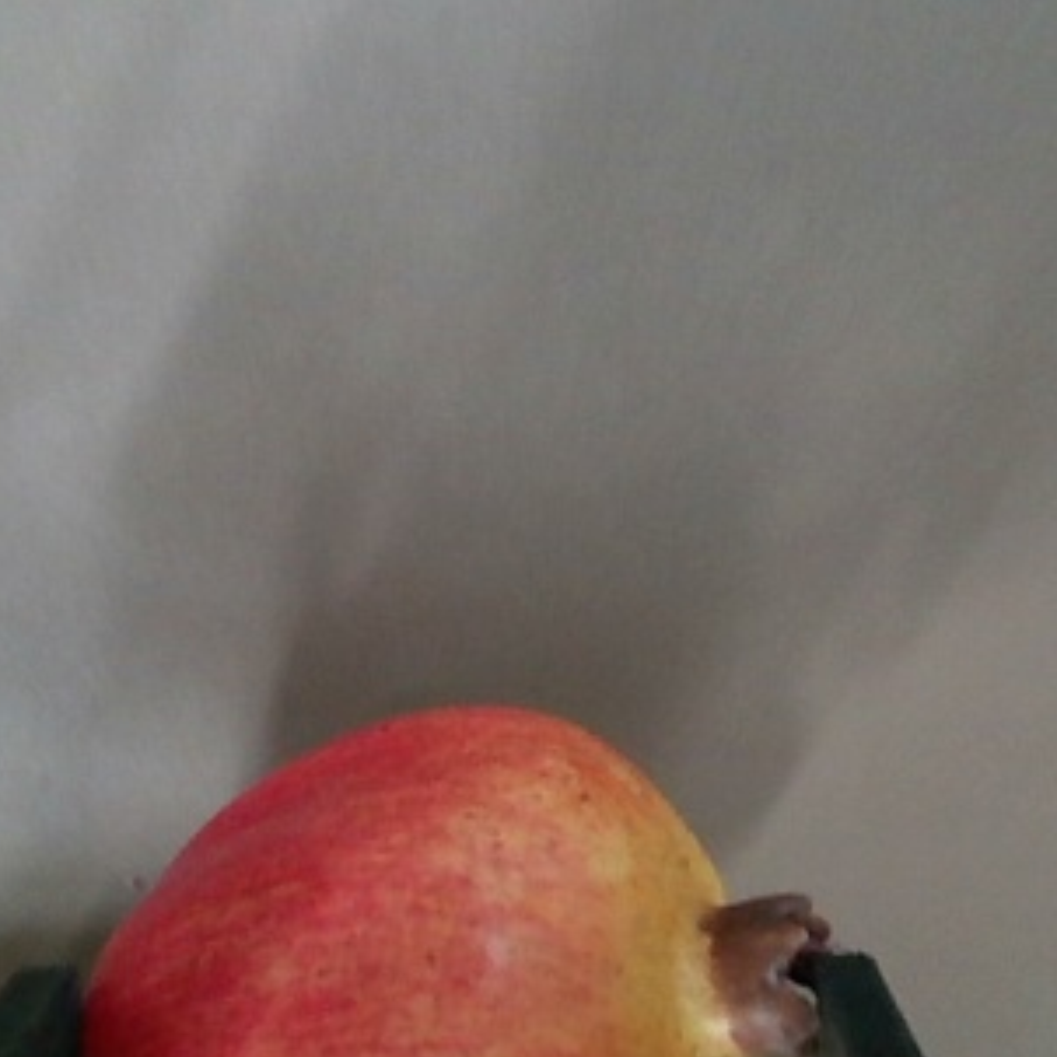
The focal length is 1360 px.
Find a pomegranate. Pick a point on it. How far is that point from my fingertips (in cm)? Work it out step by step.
Where the fingertips would meet: at (444, 995), depth ≈ 16.4 cm
Pomegranate: at (435, 1013), depth ≈ 13.1 cm
Forward = object depth - fingertip depth = 13.1 - 16.4 = -3.3 cm
Right of the fingertips ≈ 0.1 cm
Down from the fingertips ≈ -1.0 cm
Distance = √(forward² + right² + down²) = √((-3.3)² + 0.1² + (-1.0)²) = 3.4 cm
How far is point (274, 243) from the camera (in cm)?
18.1
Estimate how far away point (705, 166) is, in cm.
18.8
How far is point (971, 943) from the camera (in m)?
0.22
